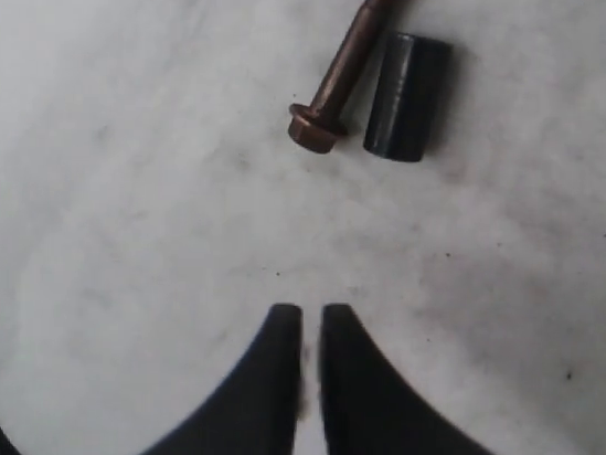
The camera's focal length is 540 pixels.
- What's the z-distance of the loose black sleeve @ (405, 97) from the camera in centimetres? Leave out the unit.
= 14.7
- How far does the camera sit from the loose copper bolt @ (348, 55) in centimetres? Leave out the unit.
= 15.8
- Is it the case that pixel (85, 194) is closer to the camera than pixel (205, 54)?
= No.
